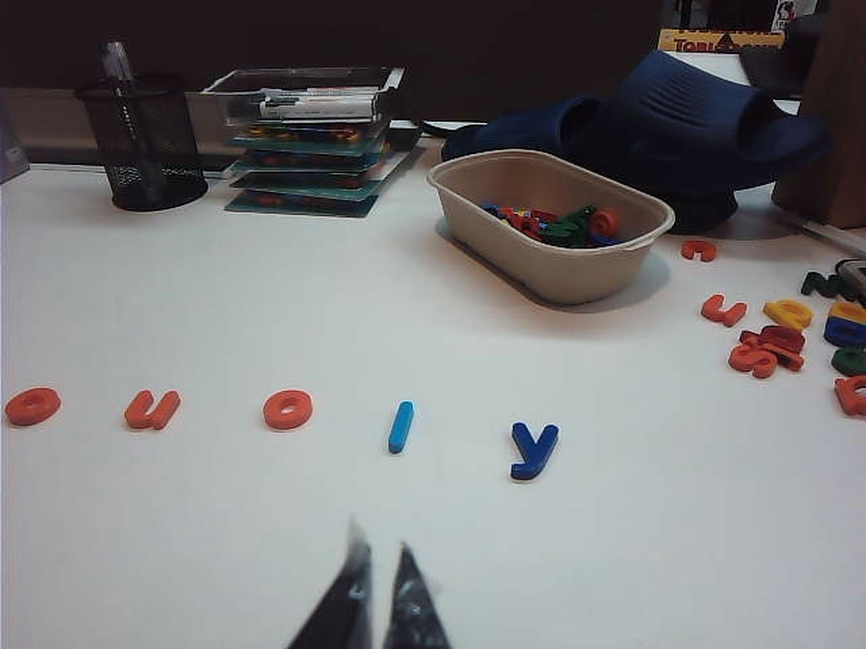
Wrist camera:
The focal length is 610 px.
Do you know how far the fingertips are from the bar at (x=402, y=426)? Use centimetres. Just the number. 21.1
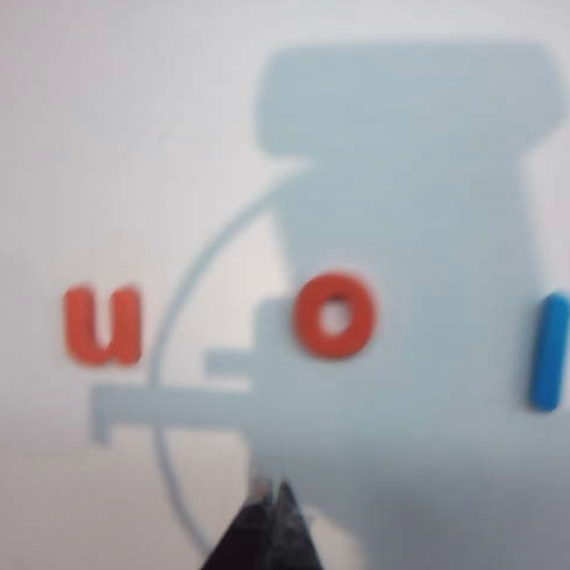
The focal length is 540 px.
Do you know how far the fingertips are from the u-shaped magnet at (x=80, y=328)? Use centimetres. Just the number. 9.9
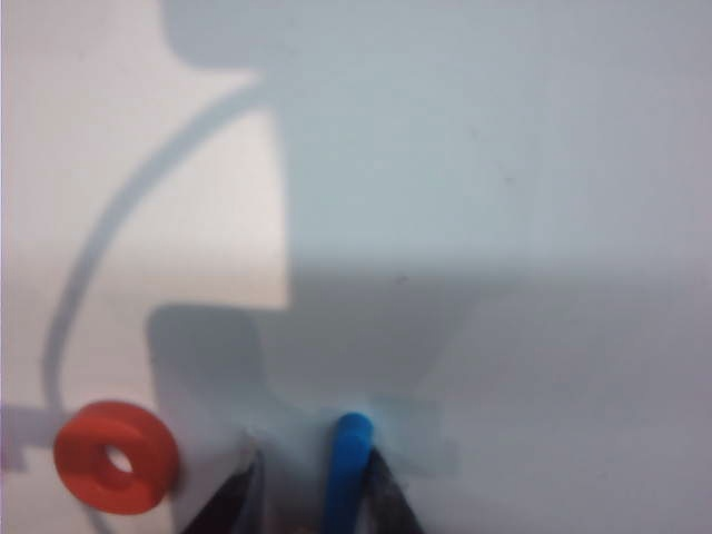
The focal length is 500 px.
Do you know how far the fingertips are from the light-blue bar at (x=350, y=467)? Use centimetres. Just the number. 0.7
